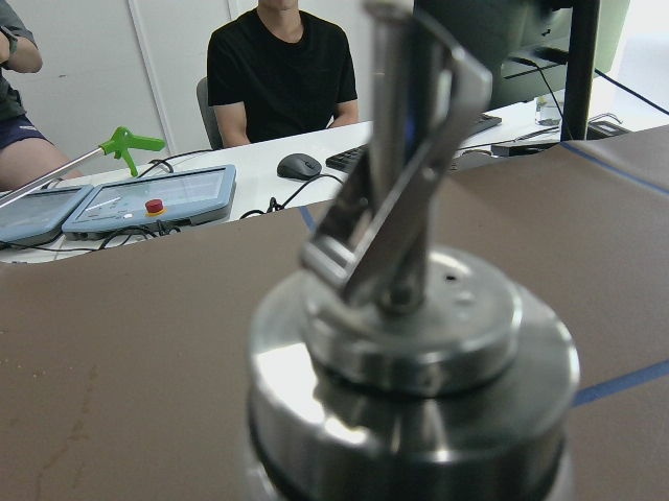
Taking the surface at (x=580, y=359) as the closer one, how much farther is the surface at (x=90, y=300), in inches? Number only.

5.7

